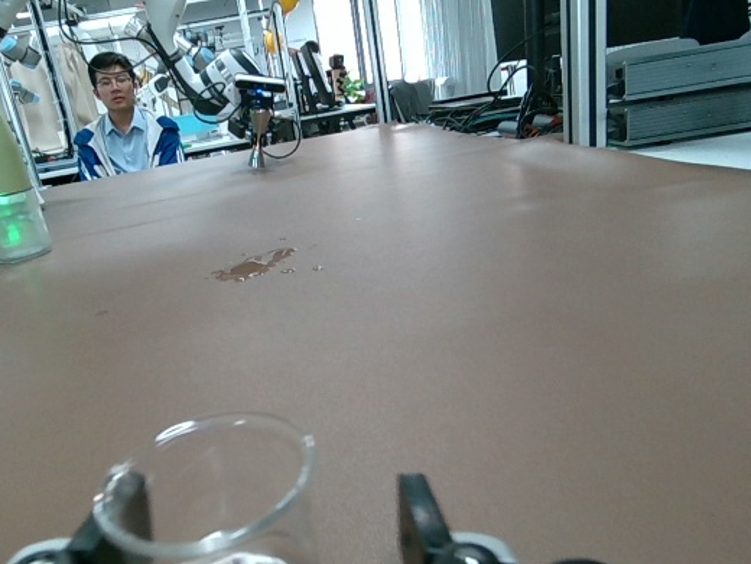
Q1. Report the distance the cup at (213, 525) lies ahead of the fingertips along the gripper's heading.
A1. around 2.9 centimeters

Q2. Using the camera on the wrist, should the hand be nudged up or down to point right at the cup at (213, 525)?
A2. down

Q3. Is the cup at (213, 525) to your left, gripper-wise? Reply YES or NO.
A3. YES

